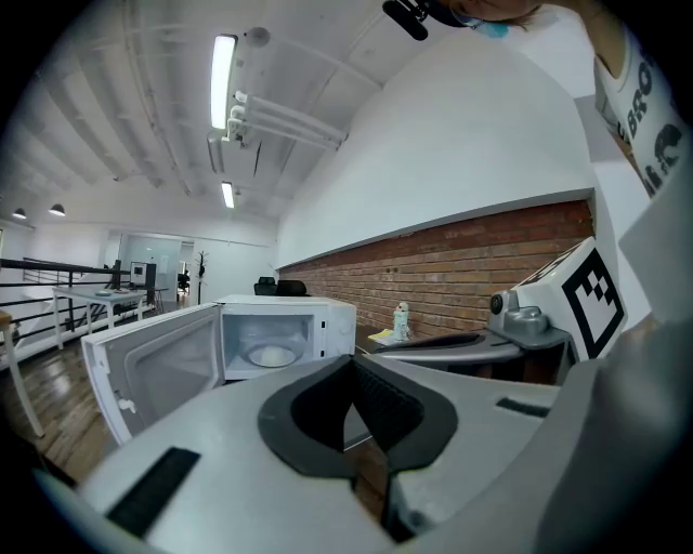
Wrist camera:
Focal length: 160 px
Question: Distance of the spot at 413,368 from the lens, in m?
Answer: 0.08 m

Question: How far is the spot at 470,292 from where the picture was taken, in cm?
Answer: 69 cm

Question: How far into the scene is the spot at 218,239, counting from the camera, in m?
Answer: 3.87 m

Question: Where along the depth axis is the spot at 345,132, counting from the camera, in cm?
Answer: 160 cm

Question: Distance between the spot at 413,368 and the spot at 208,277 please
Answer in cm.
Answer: 529 cm

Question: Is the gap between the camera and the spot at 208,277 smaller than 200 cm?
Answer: no

